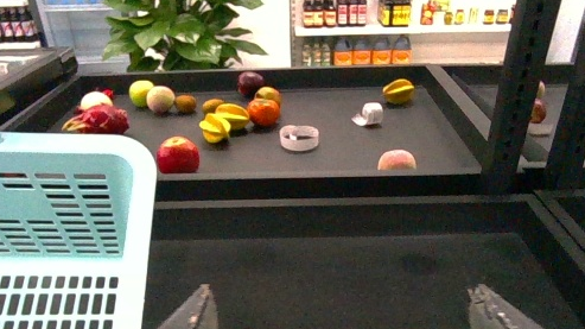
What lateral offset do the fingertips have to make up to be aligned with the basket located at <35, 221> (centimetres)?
25.5 centimetres to the left

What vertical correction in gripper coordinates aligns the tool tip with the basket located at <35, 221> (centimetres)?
17.8 centimetres down

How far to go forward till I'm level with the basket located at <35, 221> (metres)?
0.293 metres

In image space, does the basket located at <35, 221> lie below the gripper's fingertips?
no

